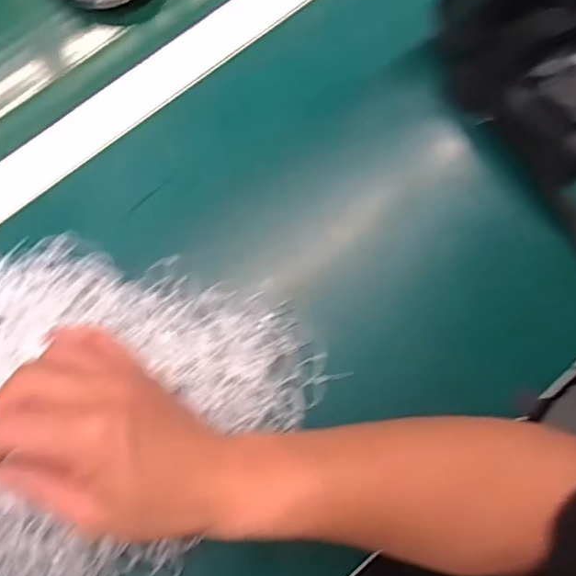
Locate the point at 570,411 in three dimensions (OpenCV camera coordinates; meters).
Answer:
(0.624, 0.286, 1.273)

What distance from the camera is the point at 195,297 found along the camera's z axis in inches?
14.31

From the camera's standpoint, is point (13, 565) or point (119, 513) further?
point (13, 565)

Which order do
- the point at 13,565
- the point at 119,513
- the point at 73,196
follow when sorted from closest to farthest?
the point at 119,513, the point at 13,565, the point at 73,196

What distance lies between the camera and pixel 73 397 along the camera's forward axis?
9.07 inches

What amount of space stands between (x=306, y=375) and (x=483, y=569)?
0.494ft

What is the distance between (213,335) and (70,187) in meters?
0.172

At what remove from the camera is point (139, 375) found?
10.12 inches

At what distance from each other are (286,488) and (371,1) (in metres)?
0.412

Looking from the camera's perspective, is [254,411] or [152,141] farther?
[152,141]

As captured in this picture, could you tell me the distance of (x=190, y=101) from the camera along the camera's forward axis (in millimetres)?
434

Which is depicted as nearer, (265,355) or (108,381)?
(108,381)

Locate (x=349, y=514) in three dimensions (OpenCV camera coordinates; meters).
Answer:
(0.030, 0.118, 0.268)

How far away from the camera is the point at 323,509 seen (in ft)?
0.872

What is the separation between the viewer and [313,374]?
1.210ft

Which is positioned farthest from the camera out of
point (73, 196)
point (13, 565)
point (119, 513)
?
point (73, 196)

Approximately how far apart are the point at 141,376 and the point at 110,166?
225 mm

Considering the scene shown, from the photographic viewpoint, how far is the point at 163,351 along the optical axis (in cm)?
33.5

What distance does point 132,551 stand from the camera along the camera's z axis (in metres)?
0.314

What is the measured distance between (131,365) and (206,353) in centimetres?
8.5

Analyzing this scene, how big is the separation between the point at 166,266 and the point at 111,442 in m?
0.172

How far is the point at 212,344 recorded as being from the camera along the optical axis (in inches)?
13.68

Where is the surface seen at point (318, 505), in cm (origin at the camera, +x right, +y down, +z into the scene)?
(1.4, 11.3, 26.6)
